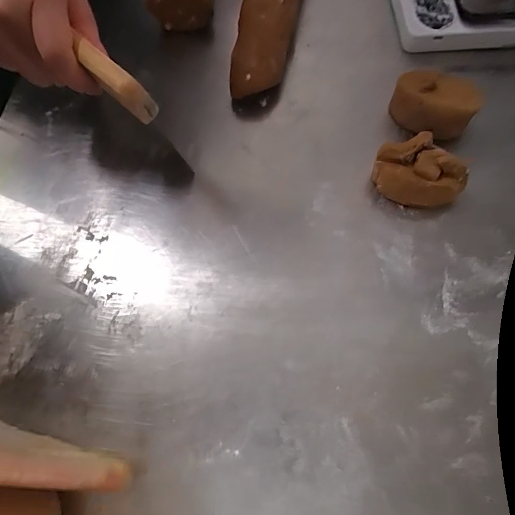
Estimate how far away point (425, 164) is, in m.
0.287
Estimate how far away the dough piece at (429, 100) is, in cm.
33.2
